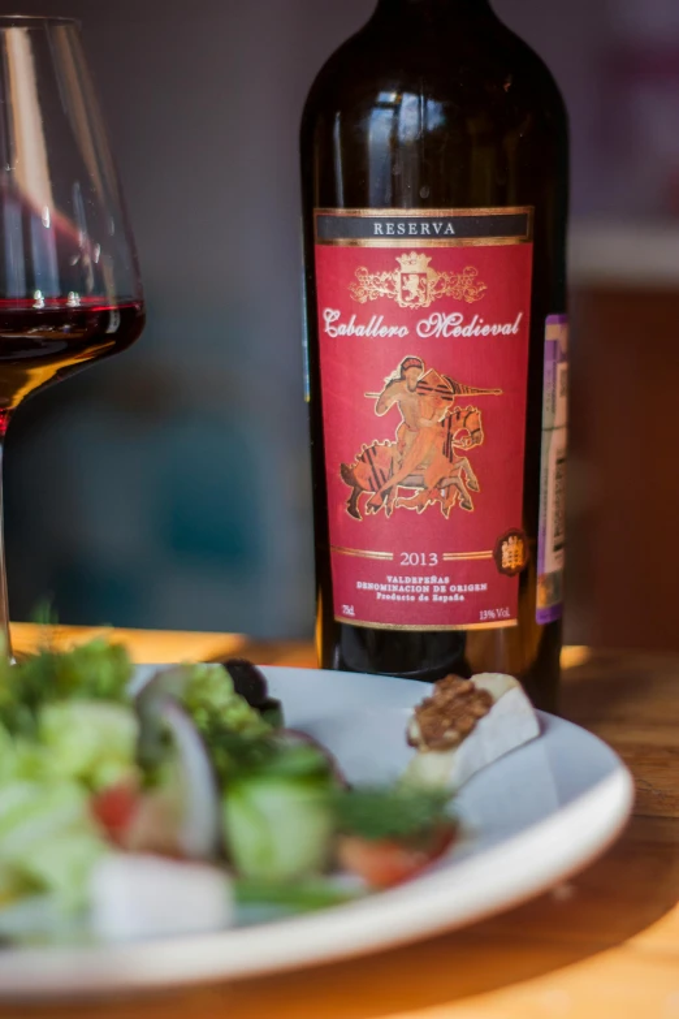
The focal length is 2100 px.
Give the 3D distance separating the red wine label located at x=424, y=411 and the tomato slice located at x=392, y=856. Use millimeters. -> 180 millimeters
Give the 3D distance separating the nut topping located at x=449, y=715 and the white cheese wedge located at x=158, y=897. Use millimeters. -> 129 millimeters
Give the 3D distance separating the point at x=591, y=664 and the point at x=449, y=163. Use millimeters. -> 204 millimeters
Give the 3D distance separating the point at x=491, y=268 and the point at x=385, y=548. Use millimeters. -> 91 millimeters
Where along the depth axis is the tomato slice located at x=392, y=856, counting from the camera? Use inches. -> 19.2 inches
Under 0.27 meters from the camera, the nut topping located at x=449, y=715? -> No
